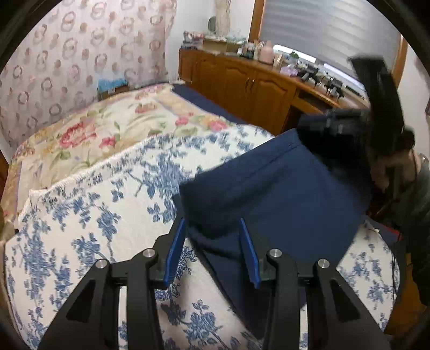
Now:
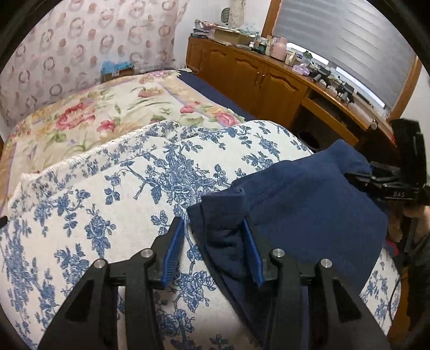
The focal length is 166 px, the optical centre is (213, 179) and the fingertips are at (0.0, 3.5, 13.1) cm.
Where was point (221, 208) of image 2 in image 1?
[203, 201]
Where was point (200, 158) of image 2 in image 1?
[185, 162]
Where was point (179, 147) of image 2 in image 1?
[168, 155]
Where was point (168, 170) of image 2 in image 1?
[160, 173]
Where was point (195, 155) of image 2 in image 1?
[181, 160]
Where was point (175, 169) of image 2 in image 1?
[165, 172]
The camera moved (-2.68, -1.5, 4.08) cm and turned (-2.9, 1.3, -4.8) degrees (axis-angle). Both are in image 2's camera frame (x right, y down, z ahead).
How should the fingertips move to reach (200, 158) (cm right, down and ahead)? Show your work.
Same point in image 1: (185, 162)
Lens distortion: small
With the camera's turn undone = (185, 162) rotated by (2.9, -1.3, 4.8) degrees = (183, 151)
Shift in x = 183 - 200 = -17 px
Pixels from centre = 183 - 213 = -30 px
Depth = (focal length × move right - pixels from centre × move ahead) / shift = (166 × (-2.68) - (-30) × 4.08) / (-17) = (-444.88 - (-122.4)) / (-17) = -322.48 / (-17) = 19.0 cm
Right of the camera = (x - centre x) × depth / focal length = (200 - 213) × 19.0 / 166 = -1.5 cm
Down from the camera = (y - centre y) × depth / focal length = (158 - 179) × 19.0 / 166 = -2.4 cm
Offset = (right, down, depth) - fingertips = (-1.5, -2.4, 19.0) - (0.0, 3.5, 13.1) = (-1.5, -5.9, 5.9) cm
Between the fingers? no
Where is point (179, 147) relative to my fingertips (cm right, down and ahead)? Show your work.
Same point in image 1: (168, 155)
Lens distortion: small
With the camera's turn undone = (168, 155) rotated by (2.9, -1.3, 4.8) degrees = (166, 142)
Shift in x = 166 - 179 = -13 px
Pixels from centre = 166 - 213 = -47 px
Depth = (focal length × move right - pixels from centre × move ahead) / shift = (166 × (-2.68) - (-47) × 4.08) / (-13) = (-444.88 - (-191.76)) / (-13) = -253.12 / (-13) = 19.5 cm
Right of the camera = (x - centre x) × depth / focal length = (179 - 213) × 19.5 / 166 = -4.0 cm
Down from the camera = (y - centre y) × depth / focal length = (147 - 179) × 19.5 / 166 = -3.8 cm
Offset = (right, down, depth) - fingertips = (-4.0, -3.8, 19.5) - (0.0, 3.5, 13.1) = (-4.0, -7.3, 6.4) cm
Between the fingers? no
